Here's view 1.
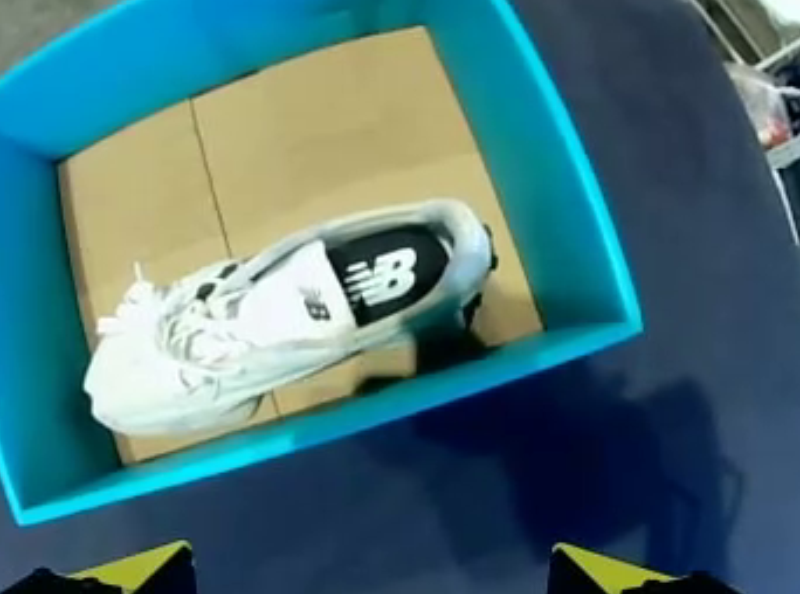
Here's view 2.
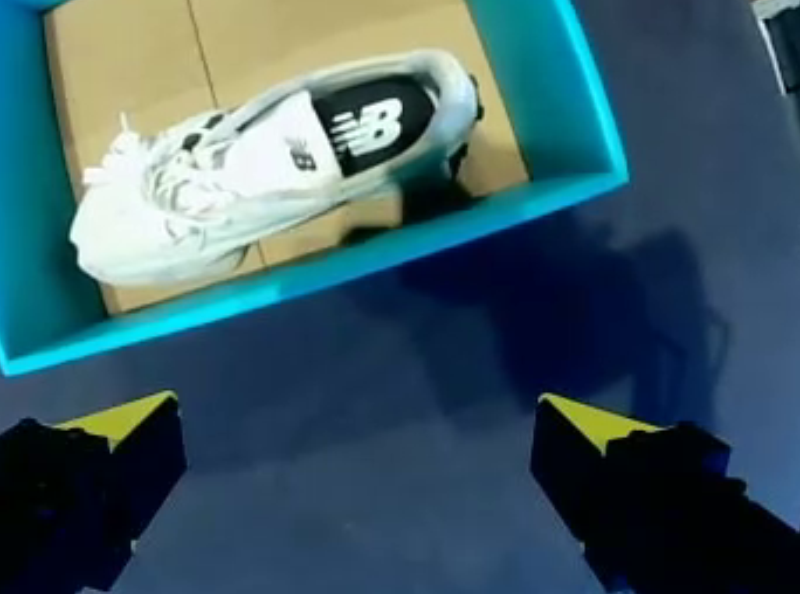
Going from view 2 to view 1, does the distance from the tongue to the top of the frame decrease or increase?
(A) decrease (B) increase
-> B
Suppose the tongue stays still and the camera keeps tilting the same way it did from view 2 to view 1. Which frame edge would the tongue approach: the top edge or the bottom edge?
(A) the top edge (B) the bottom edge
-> B
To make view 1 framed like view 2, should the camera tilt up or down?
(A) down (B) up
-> A
